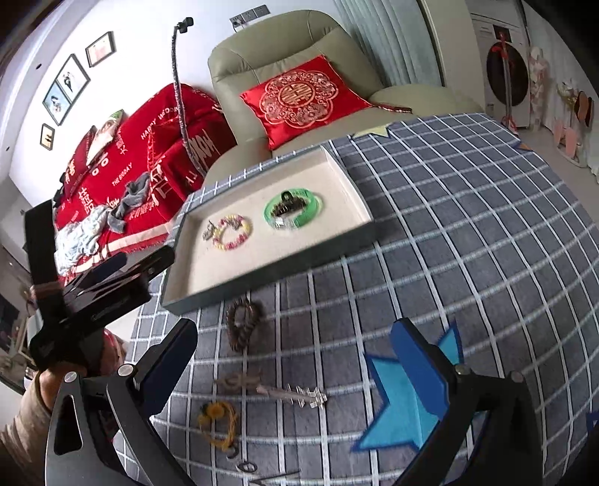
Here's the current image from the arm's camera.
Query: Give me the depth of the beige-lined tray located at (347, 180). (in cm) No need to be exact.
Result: 28 centimetres or so.
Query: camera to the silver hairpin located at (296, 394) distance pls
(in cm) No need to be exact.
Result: Close to 18 centimetres.
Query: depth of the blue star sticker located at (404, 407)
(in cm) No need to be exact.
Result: That's 14 centimetres.
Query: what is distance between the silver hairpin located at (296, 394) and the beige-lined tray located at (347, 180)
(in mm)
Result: That's roughly 253 millimetres.
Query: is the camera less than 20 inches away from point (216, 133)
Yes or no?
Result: No
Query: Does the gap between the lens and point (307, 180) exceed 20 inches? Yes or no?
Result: No
